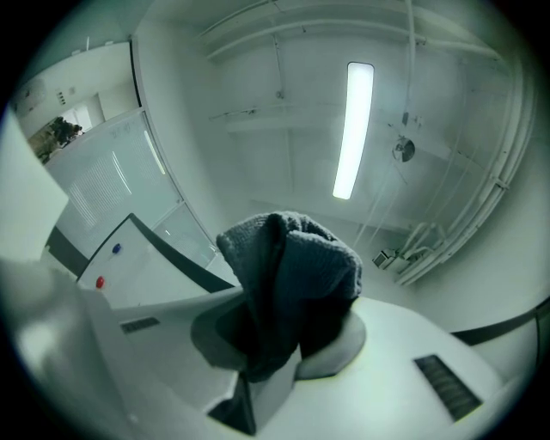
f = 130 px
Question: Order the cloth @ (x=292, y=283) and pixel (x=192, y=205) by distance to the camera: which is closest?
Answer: cloth @ (x=292, y=283)

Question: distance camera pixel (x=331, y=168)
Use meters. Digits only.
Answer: 1.9

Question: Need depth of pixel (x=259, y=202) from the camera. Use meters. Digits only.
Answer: 3.0

